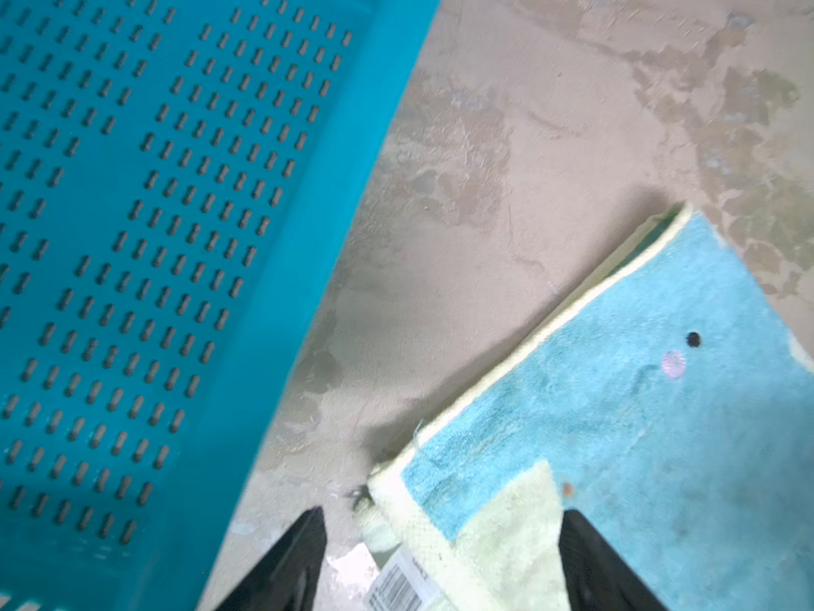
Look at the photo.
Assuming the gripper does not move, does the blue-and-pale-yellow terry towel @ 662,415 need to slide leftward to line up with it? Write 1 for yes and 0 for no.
1
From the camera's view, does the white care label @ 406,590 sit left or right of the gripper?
left
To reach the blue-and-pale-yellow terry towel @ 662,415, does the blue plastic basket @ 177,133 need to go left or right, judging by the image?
right
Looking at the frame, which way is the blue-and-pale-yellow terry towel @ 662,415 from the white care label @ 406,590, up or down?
up
